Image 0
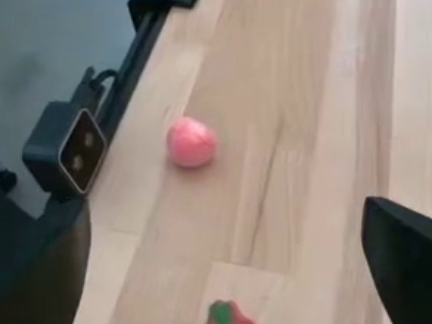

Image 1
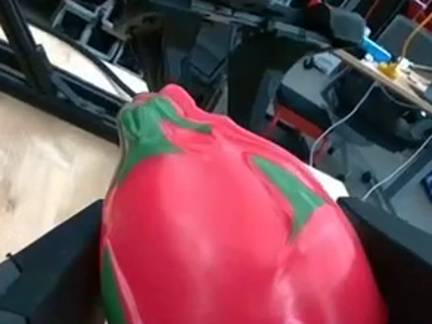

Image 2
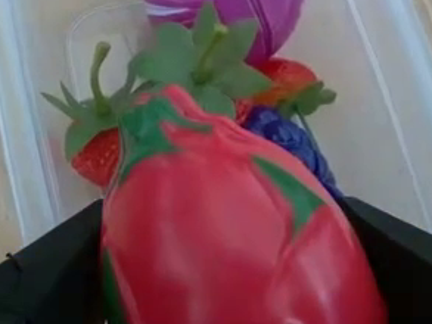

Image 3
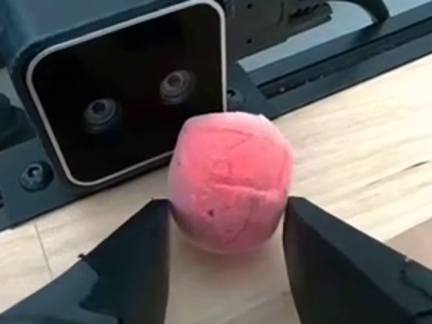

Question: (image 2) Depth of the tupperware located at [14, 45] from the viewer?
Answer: 6.7 inches

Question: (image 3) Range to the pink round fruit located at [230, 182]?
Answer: 3.8 inches

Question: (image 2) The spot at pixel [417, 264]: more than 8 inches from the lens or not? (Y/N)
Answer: N

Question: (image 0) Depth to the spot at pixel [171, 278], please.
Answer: 10.9 inches

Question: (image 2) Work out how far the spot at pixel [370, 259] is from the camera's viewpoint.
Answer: 3.6 inches

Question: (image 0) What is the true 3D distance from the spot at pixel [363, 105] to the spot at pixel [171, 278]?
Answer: 6.9 inches

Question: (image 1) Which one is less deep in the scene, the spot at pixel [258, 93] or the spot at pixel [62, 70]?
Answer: The spot at pixel [258, 93]

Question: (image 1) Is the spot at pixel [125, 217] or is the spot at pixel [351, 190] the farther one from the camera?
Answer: The spot at pixel [351, 190]

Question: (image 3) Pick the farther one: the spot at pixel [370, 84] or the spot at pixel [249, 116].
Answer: The spot at pixel [370, 84]

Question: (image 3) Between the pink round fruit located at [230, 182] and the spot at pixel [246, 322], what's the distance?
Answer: 1.4 inches

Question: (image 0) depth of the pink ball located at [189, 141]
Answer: 11.8 inches

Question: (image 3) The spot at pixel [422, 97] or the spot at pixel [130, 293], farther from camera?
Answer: The spot at pixel [422, 97]

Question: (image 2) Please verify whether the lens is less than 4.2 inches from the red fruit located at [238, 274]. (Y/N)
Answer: Y

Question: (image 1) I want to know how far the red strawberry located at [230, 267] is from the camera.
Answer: 2.7 inches

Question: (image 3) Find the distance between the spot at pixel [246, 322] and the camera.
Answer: 4.3 inches

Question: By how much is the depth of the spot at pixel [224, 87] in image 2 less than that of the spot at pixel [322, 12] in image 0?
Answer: 10.0 inches

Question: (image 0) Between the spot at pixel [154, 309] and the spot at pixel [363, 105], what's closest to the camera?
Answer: The spot at pixel [154, 309]

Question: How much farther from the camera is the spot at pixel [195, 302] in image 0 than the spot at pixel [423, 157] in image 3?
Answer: 5.3 inches

